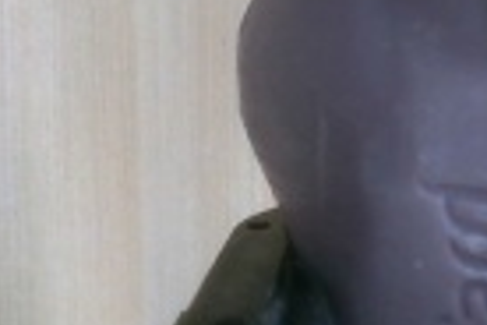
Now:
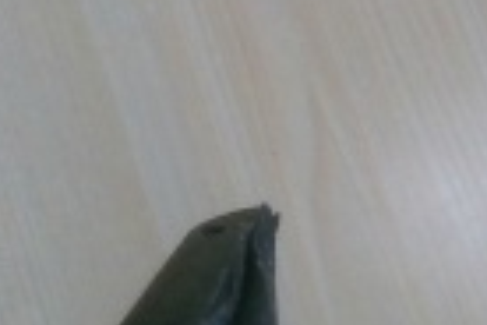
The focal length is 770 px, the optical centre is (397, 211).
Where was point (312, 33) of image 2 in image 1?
hidden
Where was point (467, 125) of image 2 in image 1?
hidden
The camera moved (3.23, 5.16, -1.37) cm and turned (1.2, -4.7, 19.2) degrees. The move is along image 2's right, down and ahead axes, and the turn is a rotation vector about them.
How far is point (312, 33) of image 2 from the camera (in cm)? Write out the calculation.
Match in image 1: hidden, so can't triangulate
Depth by eye: about 26.5 cm
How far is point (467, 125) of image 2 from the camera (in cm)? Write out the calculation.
Match in image 1: hidden, so can't triangulate
Depth by eye: about 31.4 cm
